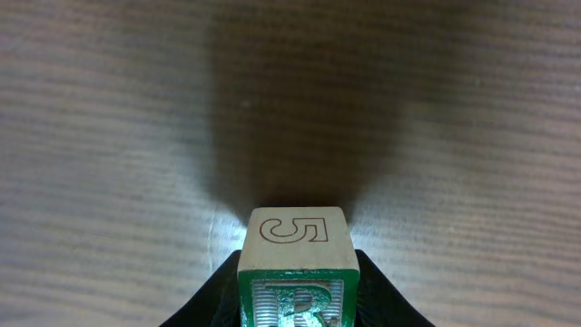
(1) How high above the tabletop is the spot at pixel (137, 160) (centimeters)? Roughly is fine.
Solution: Measured up from the tabletop, the spot at pixel (137, 160) is at 0 cm.
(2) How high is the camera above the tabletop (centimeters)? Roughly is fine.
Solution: The lens's height over the tabletop is 9 cm.
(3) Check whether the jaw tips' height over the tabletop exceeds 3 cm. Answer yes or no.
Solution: No
